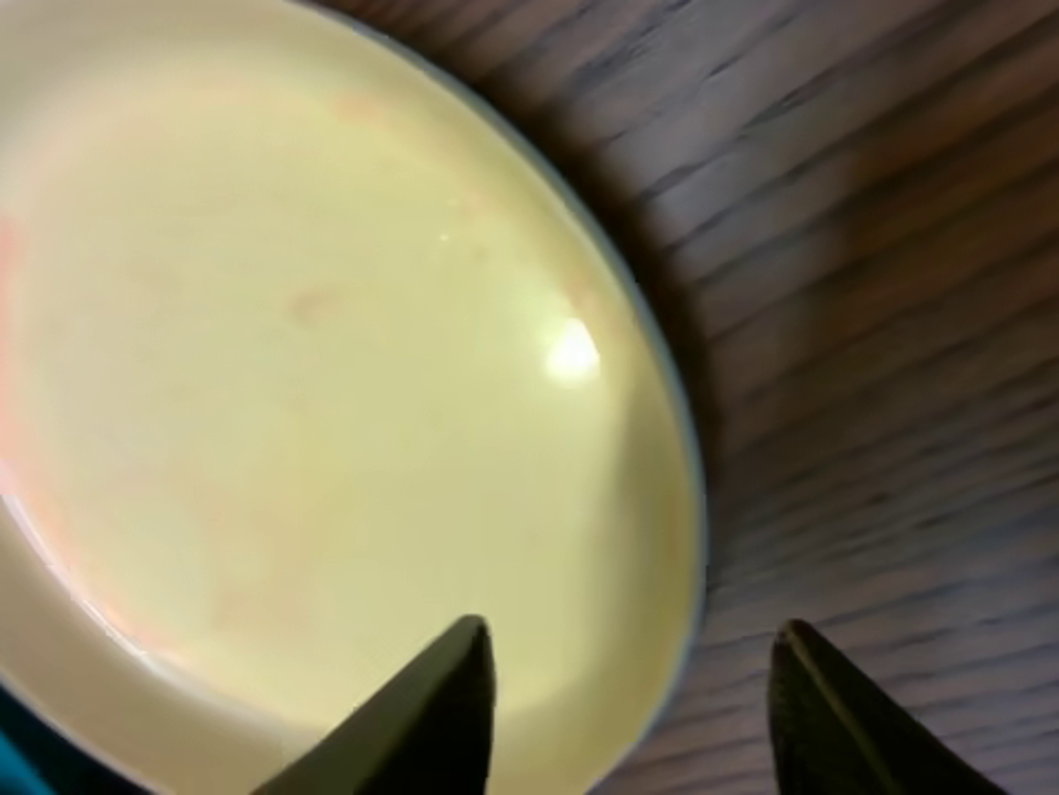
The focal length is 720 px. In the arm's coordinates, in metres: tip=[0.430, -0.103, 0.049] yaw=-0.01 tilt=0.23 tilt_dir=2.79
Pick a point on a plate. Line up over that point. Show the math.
Plate: at (309, 416)
Going straight down, the gripper lands at: (674, 515)
Gap right in the picture ≈ -0.078 m
Gap up in the picture ≈ 0.010 m
Picture right, in the arm's axes = (cos(yaw), sin(yaw)) = (cos(-0.01), sin(-0.01)) = (1.000, -0.010)
Picture up, in the arm's axes = (-sin(yaw), cos(yaw)) = (0.010, 1.000)
Move = gap right · picture right + gap up · picture up = -0.078 · (1.000, -0.010) + 0.010 · (0.010, 1.000) = (-0.078, 0.011) m
Target = tip + move = (0.430, -0.103) + (-0.078, 0.011) = (0.352, -0.092) m
Distance to move = √((-0.078)² + 0.011²) = 0.079 m
Lined up already (within 0.02 m)? 0.079 ≥ 0.02, so no
